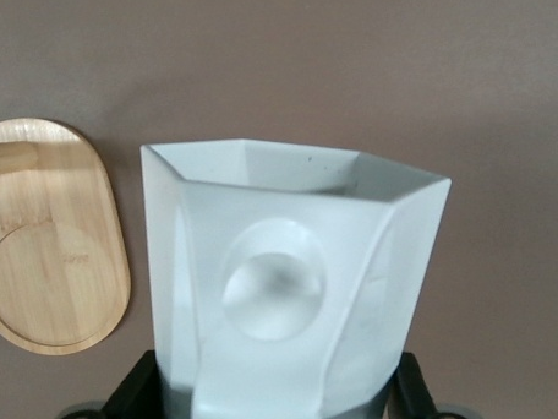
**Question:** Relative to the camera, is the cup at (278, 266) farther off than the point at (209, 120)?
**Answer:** no

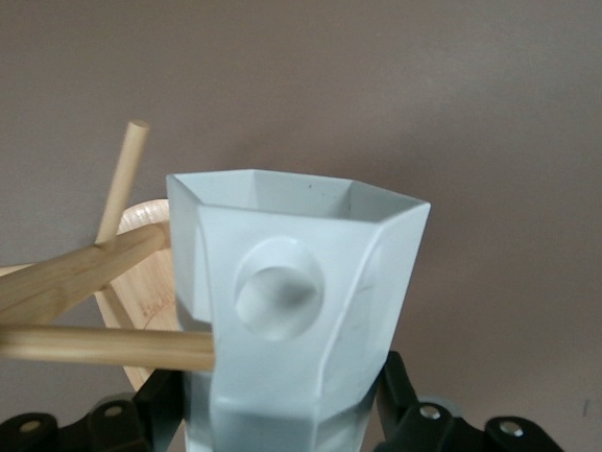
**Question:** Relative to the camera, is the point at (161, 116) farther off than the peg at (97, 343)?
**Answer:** yes

